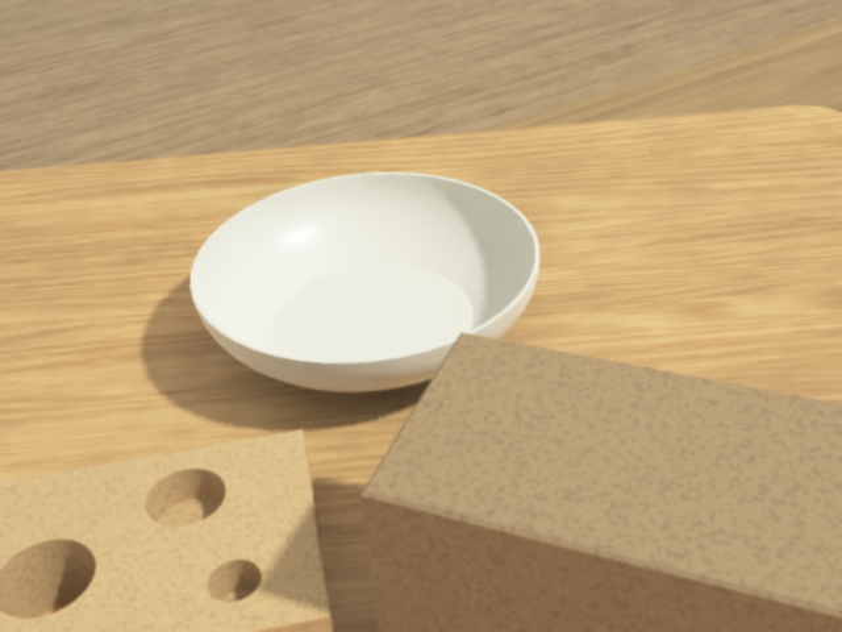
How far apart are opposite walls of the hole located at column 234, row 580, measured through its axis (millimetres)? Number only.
11

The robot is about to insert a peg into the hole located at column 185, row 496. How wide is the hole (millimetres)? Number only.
18

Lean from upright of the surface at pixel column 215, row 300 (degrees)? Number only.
36

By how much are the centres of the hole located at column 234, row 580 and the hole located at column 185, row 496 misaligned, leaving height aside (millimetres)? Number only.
29

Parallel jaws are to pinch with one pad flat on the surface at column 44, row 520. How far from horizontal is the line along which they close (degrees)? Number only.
90

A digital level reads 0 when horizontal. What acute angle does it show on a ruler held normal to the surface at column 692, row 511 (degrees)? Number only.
90

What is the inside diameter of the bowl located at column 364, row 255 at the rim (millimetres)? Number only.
97

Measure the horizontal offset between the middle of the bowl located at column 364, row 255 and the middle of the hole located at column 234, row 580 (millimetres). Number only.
114

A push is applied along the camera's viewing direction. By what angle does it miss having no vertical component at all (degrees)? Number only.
35

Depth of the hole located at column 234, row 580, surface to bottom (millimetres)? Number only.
9

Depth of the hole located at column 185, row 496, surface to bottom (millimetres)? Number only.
9

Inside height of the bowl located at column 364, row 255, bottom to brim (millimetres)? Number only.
23

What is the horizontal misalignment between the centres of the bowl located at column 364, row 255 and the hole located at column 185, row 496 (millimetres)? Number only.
94

